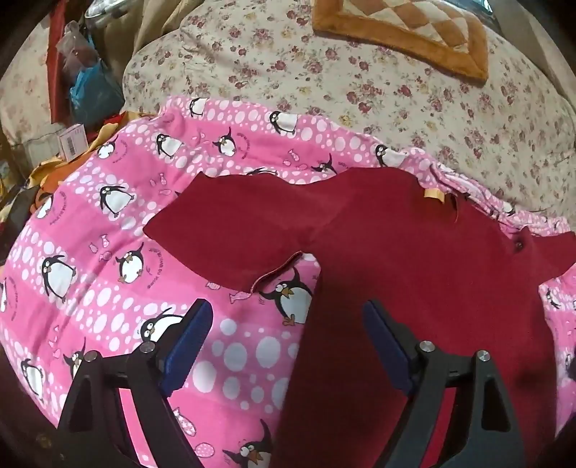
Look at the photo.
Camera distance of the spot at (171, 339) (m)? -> About 0.075 metres.
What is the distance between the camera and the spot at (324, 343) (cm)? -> 14.9 centimetres from the camera.
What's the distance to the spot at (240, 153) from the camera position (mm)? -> Its depth is about 372 millimetres.
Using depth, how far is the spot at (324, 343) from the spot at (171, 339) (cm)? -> 11.1 centimetres or so.
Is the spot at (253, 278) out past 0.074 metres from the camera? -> yes
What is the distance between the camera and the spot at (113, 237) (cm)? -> Approximately 22.1 centimetres.
